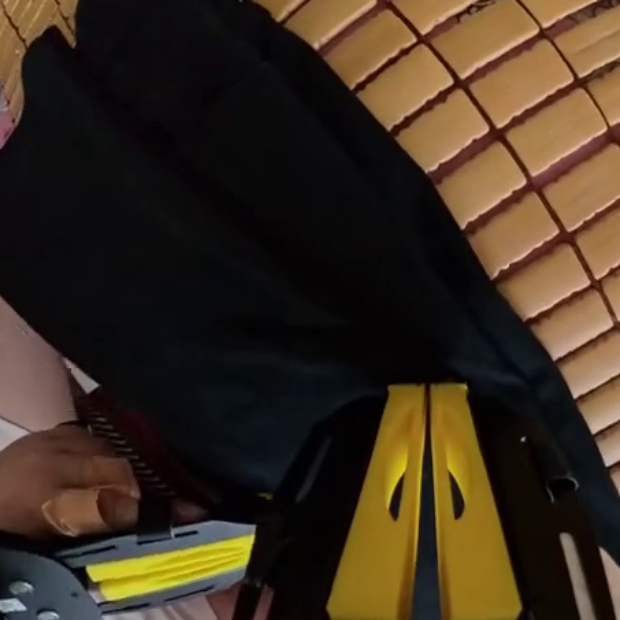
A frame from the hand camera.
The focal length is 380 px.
In the real scene, point column 299, row 583 and point column 345, row 99 are separated by 14.1 cm, point to point.
From the viewpoint of this photo, point column 557, row 81 is 10.2 cm away.
The camera is separated from point column 299, row 583 by 5.7 cm.
The vector from point column 219, row 331 to point column 169, row 282 has a length of 3.0 cm.
